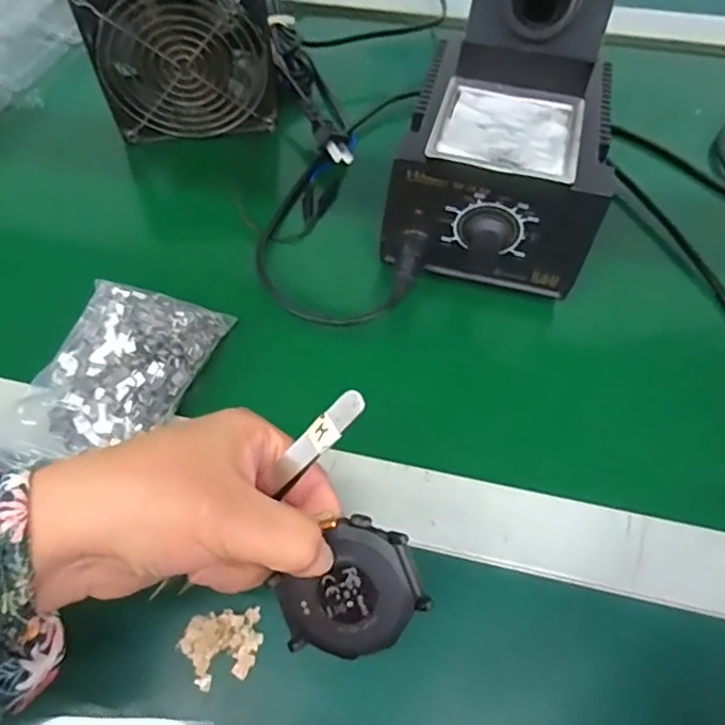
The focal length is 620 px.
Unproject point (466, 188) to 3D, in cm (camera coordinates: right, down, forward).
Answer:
(5.6, -9.6, 34.5)

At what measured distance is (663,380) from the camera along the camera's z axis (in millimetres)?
467

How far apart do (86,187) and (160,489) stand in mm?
482

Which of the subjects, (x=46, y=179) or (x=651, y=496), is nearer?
(x=651, y=496)

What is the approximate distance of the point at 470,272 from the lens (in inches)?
15.23

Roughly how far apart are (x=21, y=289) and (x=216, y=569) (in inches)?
18.03

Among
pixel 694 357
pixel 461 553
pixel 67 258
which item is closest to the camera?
pixel 461 553

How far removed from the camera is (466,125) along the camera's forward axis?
1.074 feet

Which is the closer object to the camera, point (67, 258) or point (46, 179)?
point (46, 179)

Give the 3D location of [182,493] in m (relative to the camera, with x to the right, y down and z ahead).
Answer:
(-0.058, 0.042, 0.196)

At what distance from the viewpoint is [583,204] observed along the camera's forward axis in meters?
0.336

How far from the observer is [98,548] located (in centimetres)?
19.2

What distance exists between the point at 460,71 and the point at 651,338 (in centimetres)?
24.6

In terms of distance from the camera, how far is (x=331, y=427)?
21.4cm

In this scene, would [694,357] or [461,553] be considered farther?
[694,357]

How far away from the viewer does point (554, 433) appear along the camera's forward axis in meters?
0.494

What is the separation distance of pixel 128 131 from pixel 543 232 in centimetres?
31.0

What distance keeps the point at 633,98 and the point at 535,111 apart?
8.23 inches

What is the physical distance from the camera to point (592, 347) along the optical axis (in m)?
0.490

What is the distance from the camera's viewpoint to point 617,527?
32.6cm

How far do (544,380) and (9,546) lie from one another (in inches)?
16.03

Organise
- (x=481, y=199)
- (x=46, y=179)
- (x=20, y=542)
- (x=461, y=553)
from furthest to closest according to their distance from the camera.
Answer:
1. (x=46, y=179)
2. (x=481, y=199)
3. (x=461, y=553)
4. (x=20, y=542)

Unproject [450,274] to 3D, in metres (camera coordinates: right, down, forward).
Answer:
(0.054, -0.055, 0.391)
